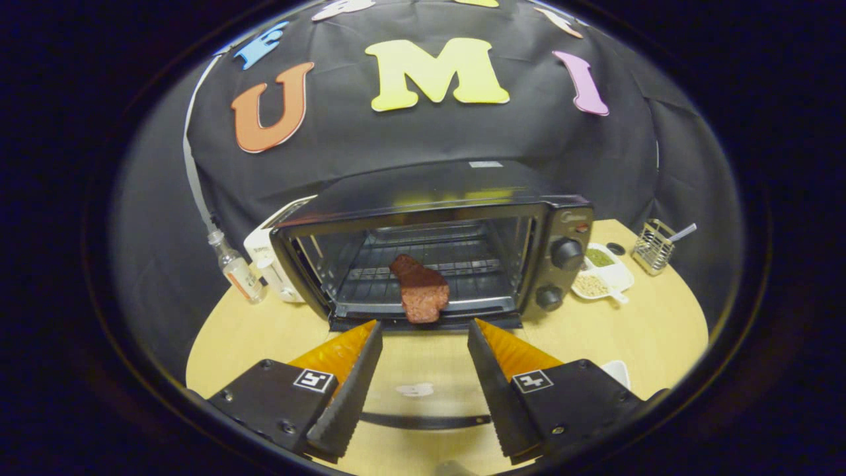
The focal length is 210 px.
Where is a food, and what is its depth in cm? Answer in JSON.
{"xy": [424, 289], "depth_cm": 24.8}
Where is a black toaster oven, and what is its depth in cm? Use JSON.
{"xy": [474, 215], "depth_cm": 16.8}
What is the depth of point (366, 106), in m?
0.420
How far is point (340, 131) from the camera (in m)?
0.443
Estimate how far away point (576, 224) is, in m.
0.164
